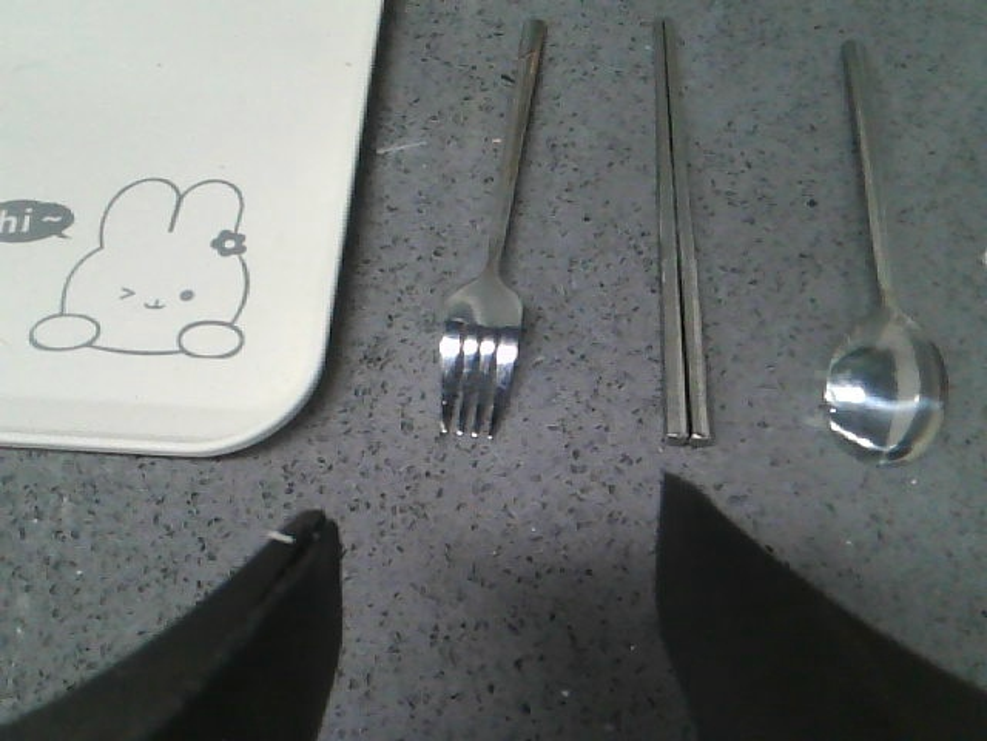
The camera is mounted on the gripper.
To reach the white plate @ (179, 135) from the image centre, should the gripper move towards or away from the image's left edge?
towards
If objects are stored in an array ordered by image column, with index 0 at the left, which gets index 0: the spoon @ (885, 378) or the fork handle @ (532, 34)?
the fork handle
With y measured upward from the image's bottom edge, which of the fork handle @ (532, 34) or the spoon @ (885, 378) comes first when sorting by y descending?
the fork handle
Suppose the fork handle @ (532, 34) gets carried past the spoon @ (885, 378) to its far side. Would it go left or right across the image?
right
